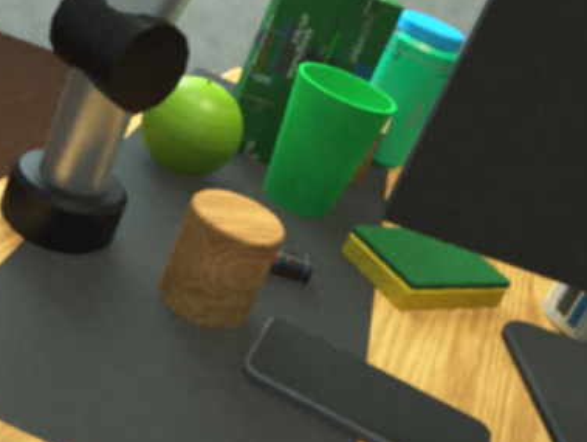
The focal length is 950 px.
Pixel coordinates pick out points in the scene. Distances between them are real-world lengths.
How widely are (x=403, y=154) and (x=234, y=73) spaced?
20.9cm

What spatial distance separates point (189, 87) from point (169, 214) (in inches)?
3.93

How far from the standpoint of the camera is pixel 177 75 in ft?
1.763

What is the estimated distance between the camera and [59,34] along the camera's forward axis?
52.4 cm

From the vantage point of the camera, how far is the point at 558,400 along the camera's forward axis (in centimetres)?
63.3

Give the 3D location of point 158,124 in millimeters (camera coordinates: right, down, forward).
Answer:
(-98, -70, 684)

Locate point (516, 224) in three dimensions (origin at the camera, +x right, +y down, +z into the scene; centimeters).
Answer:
(13.4, 0.2, 58.4)

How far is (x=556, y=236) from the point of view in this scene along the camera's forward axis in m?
0.589

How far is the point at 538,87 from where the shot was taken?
54.5 cm

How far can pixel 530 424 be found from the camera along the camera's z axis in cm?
61.3

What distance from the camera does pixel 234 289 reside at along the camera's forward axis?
0.542 m

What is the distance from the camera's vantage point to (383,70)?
2.934ft

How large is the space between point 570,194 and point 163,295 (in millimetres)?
249

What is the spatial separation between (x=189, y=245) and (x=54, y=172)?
9.1 cm

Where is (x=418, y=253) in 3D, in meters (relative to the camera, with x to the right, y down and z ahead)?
(0.092, 0.024, 0.711)

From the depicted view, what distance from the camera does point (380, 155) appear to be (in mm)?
914
